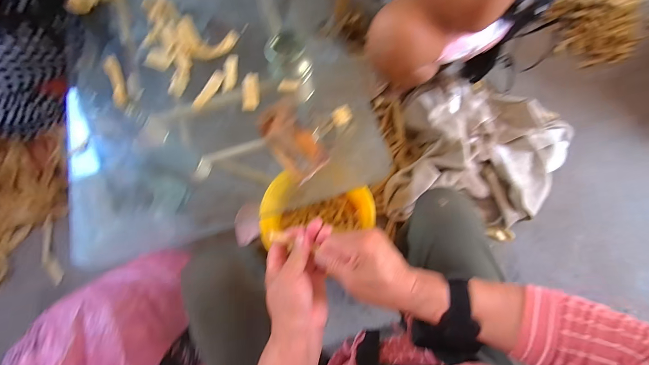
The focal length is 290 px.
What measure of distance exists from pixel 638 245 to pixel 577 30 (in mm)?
725

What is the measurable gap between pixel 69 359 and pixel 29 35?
767 mm

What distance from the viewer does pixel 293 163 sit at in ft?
1.458

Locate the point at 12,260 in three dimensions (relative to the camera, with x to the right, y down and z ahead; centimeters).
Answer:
(-91.4, 23.0, 86.0)

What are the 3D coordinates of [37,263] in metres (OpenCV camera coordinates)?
(-0.828, 0.233, 0.848)

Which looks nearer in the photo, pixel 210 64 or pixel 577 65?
pixel 210 64

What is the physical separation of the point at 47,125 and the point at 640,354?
1264 millimetres

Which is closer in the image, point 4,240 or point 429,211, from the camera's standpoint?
point 429,211

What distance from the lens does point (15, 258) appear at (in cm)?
85.9

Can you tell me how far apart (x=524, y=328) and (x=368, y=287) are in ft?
0.480

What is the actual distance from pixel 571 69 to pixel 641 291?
73.7cm

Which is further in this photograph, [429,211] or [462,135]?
[462,135]

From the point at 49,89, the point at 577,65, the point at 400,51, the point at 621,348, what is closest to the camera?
the point at 621,348

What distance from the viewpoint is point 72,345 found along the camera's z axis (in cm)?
59.9

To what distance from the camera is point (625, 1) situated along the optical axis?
39.21 inches

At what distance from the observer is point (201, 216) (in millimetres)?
831

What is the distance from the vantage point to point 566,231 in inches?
33.23

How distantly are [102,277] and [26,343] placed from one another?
167 mm

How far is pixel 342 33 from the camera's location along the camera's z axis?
94.7 cm

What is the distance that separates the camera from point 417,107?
2.817 ft

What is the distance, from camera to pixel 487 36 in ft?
2.160

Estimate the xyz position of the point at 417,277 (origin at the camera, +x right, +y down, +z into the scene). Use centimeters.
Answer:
(10.0, 10.2, 31.7)

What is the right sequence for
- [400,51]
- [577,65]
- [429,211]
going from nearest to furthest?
[429,211], [400,51], [577,65]
